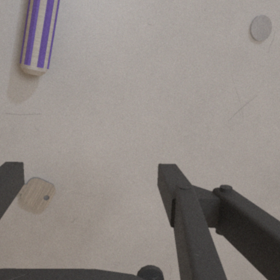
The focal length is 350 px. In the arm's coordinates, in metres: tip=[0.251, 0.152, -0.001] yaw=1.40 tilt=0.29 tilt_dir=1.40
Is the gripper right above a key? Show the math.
Key: at (35, 192)
Where the gripper would land: (64, 133)
Gap right in the picture ≈ -0.022 m
Gap up in the picture ≈ -0.039 m
Picture right, in the arm's axes = (cos(yaw), sin(yaw)) = (cos(1.40), sin(1.40)) = (0.170, 0.985)
Picture up, in the arm's axes = (-sin(yaw), cos(yaw)) = (-0.985, 0.170)
Move = gap right × picture right + gap up × picture up = -0.022 × (0.170, 0.985) + (-0.039) × (-0.985, 0.170) = (0.035, -0.028) m
New position = tip + move = (0.251, 0.152) + (0.035, -0.028) = (0.286, 0.124) m
Distance to move = √(0.035² + (-0.028)²) = 0.045 m
Lined up (within 0.02 m)? 0.045 ≥ 0.02, so no
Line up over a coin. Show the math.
Coin: at (261, 27)
Where the gripper would land: (64, 133)
Gap right in the picture ≈ 0.151 m
Gap up in the picture ≈ 0.075 m
Picture right, in the arm's axes = (cos(yaw), sin(yaw)) = (cos(1.40), sin(1.40)) = (0.170, 0.985)
Picture up, in the arm's axes = (-sin(yaw), cos(yaw)) = (-0.985, 0.170)
Move = gap right × picture right + gap up × picture up = 0.151 × (0.170, 0.985) + 0.075 × (-0.985, 0.170) = (-0.048, 0.161) m
New position = tip + move = (0.251, 0.152) + (-0.048, 0.161) = (0.203, 0.313) m
Distance to move = √((-0.048)² + 0.161²) = 0.168 m
Lined up before moving (within 0.02 m)? 0.168 ≥ 0.02, so no
